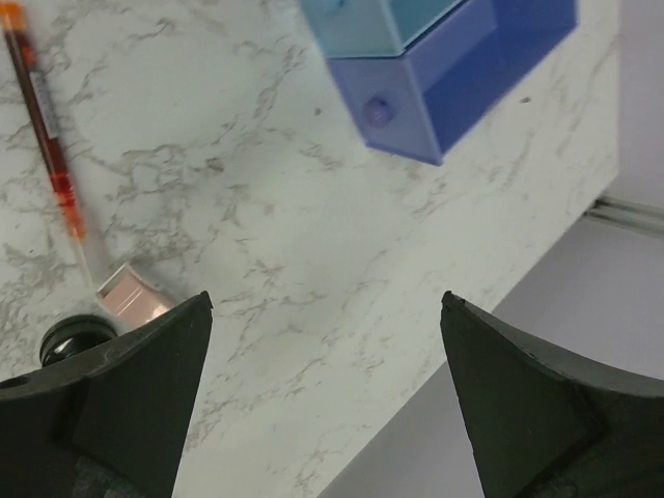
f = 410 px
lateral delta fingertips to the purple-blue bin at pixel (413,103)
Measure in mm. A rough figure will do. 52 mm to the right
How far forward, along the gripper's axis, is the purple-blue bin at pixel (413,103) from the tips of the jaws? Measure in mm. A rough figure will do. 139 mm
